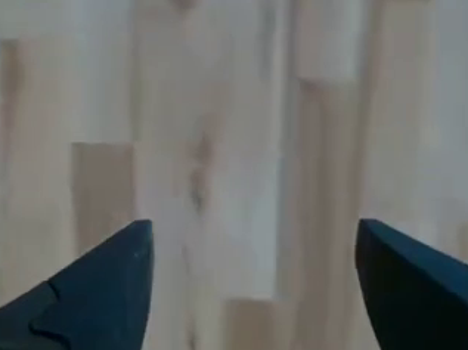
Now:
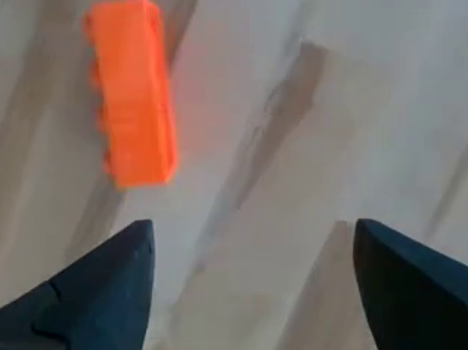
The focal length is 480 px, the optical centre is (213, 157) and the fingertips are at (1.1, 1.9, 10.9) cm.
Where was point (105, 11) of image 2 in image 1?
out of view
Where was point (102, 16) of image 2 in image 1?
out of view
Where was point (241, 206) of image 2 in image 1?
[9, 158]
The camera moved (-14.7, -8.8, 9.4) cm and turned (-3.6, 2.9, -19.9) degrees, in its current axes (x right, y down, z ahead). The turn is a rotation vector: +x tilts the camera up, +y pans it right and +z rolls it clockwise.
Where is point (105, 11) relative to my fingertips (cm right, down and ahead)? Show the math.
Same point in image 1: out of view, so can't triangulate
Estimated depth ≈ 15.9 cm
Right of the camera = (x - centre x) * depth / focal length = (105 - 213) * 15.9 / 480 = -3.6 cm
Down from the camera = (y - centre y) * depth / focal length = (11 - 157) * 15.9 / 480 = -4.8 cm
From the fingertips = (right, down, depth) - fingertips = (-3.6, -4.8, 15.9) - (1.1, 1.9, 10.9) = (-4.7, -6.7, 5.0) cm
Is that point where the fingertips would close? no
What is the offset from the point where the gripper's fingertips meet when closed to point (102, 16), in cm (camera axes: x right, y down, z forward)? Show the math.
Same point in image 1: out of view, so can't triangulate
Estimated depth ≈ 16.0 cm
Right of the camera = (x - centre x) * depth / focal length = (102 - 213) * 16.0 / 480 = -3.7 cm
Down from the camera = (y - centre y) * depth / focal length = (16 - 157) * 16.0 / 480 = -4.7 cm
From the fingertips = (right, down, depth) - fingertips = (-3.7, -4.7, 16.0) - (1.1, 1.9, 10.9) = (-4.8, -6.6, 5.1) cm
Is that point where the fingertips would close? no
